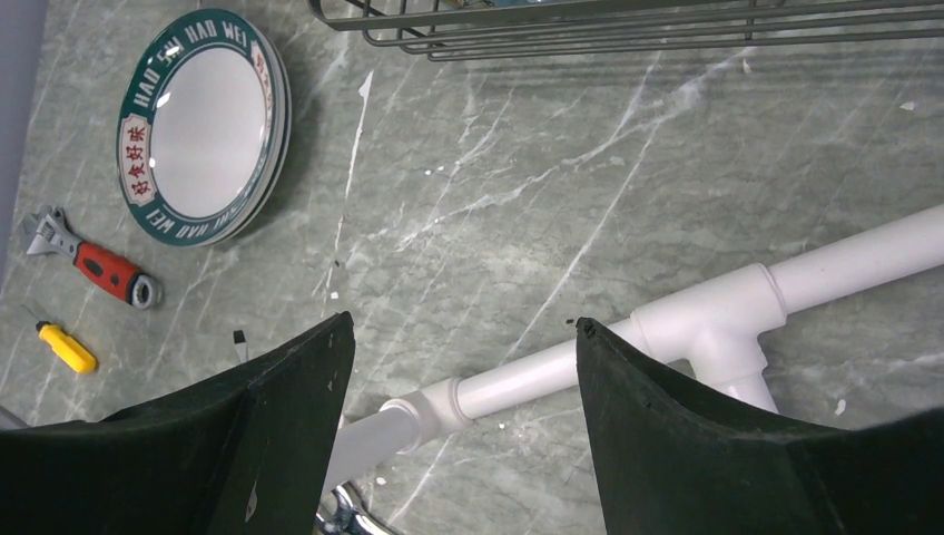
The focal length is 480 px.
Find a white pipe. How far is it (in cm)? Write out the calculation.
Location: (896, 250)
Endpoints: (856, 236), (873, 285)
Size in the image = √((873 - 856)² + (285 - 236)²) = 52 px
Actual size ≈ 2.4 cm
Depth = focal length · actual size / size in the image = 480 · 2.4 / 52 = 22.2 cm
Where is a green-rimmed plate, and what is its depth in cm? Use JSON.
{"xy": [202, 119], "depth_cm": 42.5}
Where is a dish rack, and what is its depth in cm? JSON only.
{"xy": [738, 27], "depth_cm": 26.6}
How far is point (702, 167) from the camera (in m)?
0.27
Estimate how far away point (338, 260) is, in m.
0.38
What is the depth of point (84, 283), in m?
0.52
